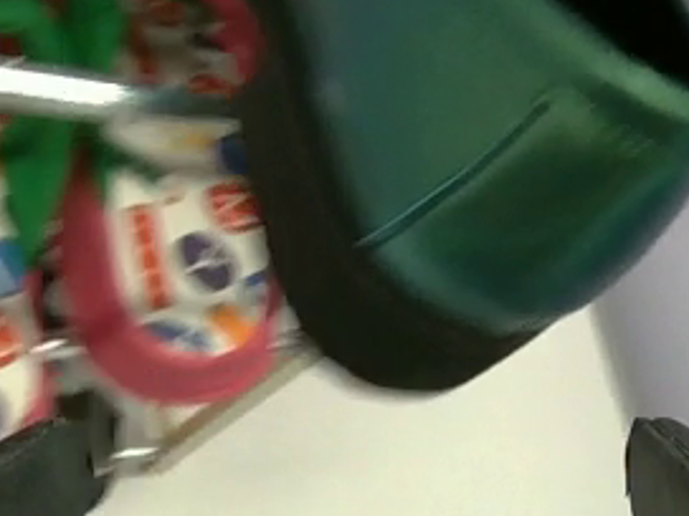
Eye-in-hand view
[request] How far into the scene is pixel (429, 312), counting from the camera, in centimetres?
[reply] 22.1 centimetres
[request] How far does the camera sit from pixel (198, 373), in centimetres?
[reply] 37.3 centimetres
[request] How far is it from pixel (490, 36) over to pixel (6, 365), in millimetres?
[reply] 207 millimetres
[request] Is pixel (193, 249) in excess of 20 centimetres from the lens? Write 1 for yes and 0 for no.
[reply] 1
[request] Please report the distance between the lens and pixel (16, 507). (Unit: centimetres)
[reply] 12.2 centimetres
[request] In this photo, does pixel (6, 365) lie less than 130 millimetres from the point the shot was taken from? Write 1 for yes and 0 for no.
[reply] 0
